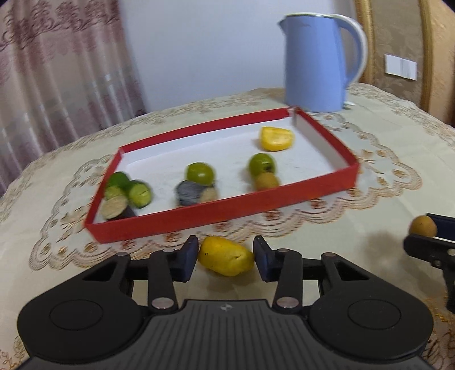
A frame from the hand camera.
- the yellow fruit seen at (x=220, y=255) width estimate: 23 millimeters
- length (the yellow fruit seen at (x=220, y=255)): 37 millimeters
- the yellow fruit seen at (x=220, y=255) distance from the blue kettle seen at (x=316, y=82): 418 millimeters
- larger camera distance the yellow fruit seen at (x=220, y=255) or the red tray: The red tray
